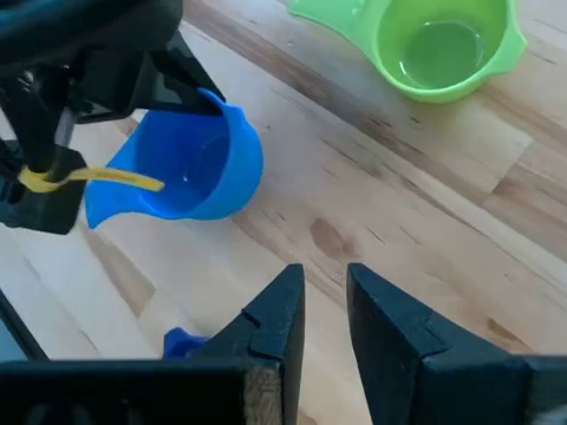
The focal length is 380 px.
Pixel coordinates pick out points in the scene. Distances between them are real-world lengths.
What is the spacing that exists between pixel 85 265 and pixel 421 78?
304mm

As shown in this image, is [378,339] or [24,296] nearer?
[378,339]

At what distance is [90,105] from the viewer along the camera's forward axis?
0.163 m

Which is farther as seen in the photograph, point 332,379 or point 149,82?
point 332,379

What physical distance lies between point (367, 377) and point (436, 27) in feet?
0.665

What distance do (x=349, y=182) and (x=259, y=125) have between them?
0.252 feet

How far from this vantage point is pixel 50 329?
1.163 feet

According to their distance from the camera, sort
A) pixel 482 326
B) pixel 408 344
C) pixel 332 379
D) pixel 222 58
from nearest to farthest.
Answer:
1. pixel 408 344
2. pixel 482 326
3. pixel 332 379
4. pixel 222 58

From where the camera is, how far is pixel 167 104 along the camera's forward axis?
0.197m

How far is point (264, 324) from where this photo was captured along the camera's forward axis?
0.069m

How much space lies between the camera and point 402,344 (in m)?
0.066

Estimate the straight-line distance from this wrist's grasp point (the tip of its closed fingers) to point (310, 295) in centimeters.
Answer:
14.0

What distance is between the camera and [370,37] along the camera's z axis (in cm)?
20.1

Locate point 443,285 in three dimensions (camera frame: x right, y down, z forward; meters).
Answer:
(0.089, 0.040, 0.211)

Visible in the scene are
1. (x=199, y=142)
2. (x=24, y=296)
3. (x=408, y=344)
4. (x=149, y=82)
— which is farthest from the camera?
(x=24, y=296)

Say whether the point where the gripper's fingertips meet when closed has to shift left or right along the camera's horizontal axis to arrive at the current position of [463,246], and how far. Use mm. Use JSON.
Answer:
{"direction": "right", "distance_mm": 85}

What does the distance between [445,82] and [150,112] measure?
17.1 cm

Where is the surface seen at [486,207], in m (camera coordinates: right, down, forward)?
(0.109, -0.003, 0.203)

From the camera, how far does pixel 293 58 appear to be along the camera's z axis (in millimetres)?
257

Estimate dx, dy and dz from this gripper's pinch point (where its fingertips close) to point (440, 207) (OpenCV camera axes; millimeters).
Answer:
(75, -22, 105)

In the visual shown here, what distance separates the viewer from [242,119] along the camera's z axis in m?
0.204

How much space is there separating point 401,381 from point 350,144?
7.36 inches

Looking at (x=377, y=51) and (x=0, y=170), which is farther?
(x=377, y=51)

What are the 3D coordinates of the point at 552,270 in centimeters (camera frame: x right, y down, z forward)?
(13.6, 3.0, 18.9)

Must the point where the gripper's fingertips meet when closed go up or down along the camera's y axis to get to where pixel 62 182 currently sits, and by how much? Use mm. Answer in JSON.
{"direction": "up", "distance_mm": 31}

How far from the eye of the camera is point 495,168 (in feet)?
0.662
